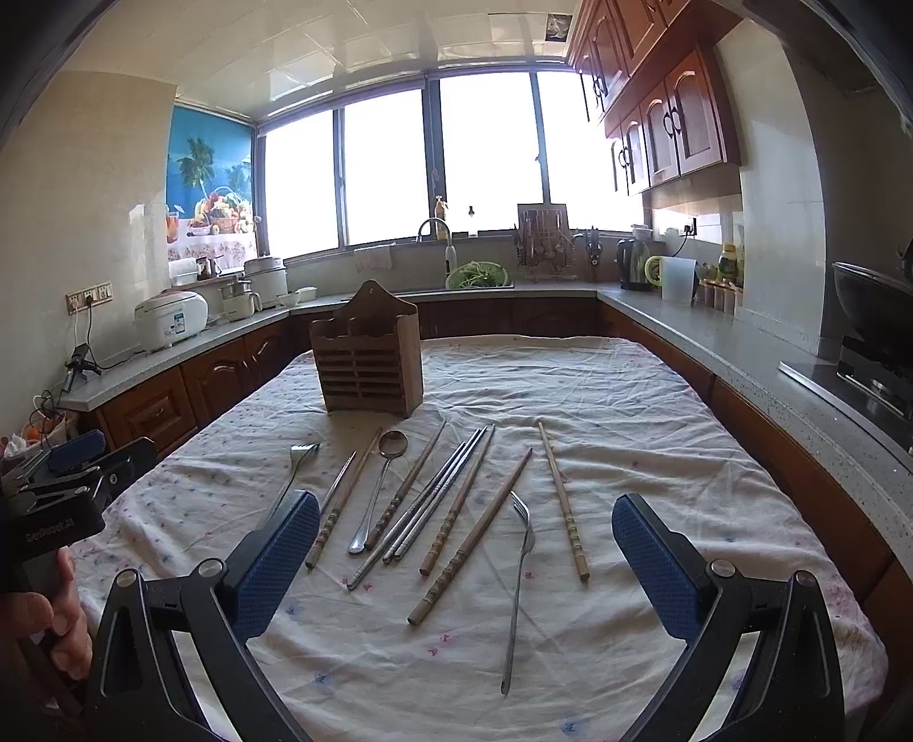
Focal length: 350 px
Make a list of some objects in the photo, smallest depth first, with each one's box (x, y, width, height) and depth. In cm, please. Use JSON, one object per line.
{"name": "wooden chopstick", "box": [407, 447, 125, 179], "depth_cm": 19.5}
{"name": "wooden chopstick", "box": [538, 421, 52, 161], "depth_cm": 23.2}
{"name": "wooden chopstick", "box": [419, 425, 76, 151], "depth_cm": 24.5}
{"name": "silver spoon", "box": [500, 491, 36, 204], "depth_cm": 25.4}
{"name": "silver spoon", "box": [257, 442, 63, 86], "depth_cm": 37.7}
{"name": "silver spoon", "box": [348, 430, 59, 124], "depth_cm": 40.5}
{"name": "wooden utensil holder", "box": [310, 280, 113, 137], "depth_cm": 46.2}
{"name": "white plastic pitcher", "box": [645, 256, 51, 49], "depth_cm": 95.8}
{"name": "black electric kettle", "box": [616, 239, 37, 52], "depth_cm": 130.1}
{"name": "green vegetable basket", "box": [446, 261, 64, 29], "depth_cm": 167.0}
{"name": "white rice cooker", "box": [244, 256, 44, 52], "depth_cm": 168.9}

